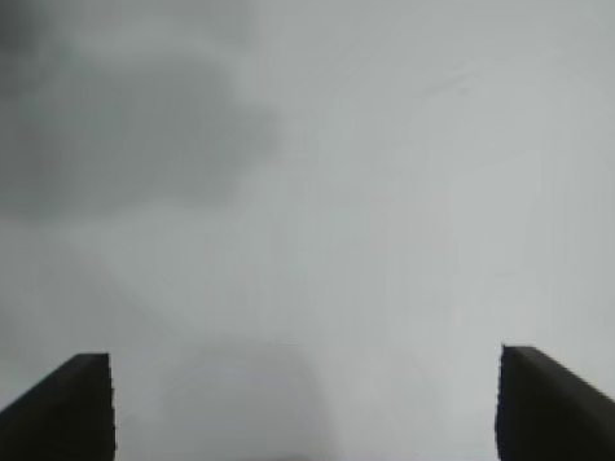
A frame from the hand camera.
Say the depth of point <0, 79>. Roughly is fine. Spell it out. -> twenty-seven centimetres
how far away is point <86, 304> from the camera in this shot
Roughly is fine. Spell it out. -> thirty centimetres
Guess how far point <438, 47> is from the lens. Roughly is fine. Spell it out. -> twenty-seven centimetres
In this image, is point <258, 75> over 60 centimetres away from the camera? Answer yes or no. -> no
I'm checking: point <578, 222> further than 13 centimetres from the camera? Answer yes or no. -> yes
Estimate depth: point <185, 119>. Roughly is fine. Spell it out. -> twenty-eight centimetres
Depth to point <490, 5>, please. Roughly is fine. Spell it out. -> twenty-seven centimetres
